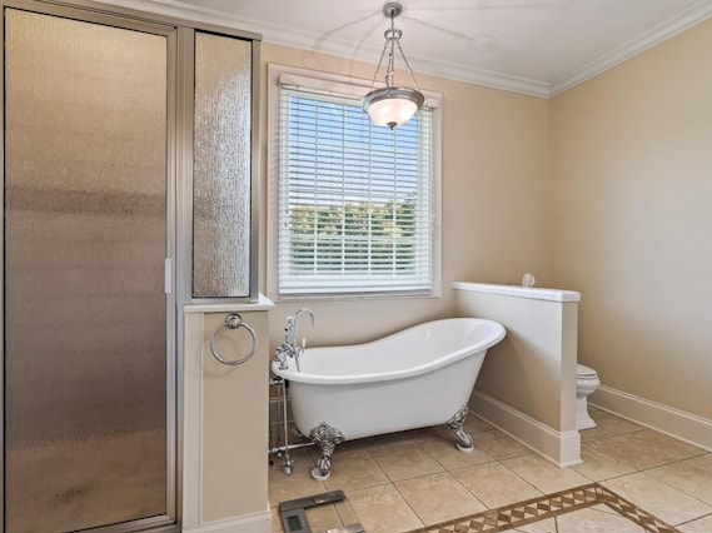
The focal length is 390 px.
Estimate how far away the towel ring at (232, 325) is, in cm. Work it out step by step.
Edge pixels: (215, 360), (250, 325)
Actual size ~ 18.9 cm
Apparent size = sqrt((250 - 215)**2 + (360 - 325)**2) = 49 px
Depth = focal length * actual size / apparent size = 390 * 18.9 / 49 = 150.4 cm
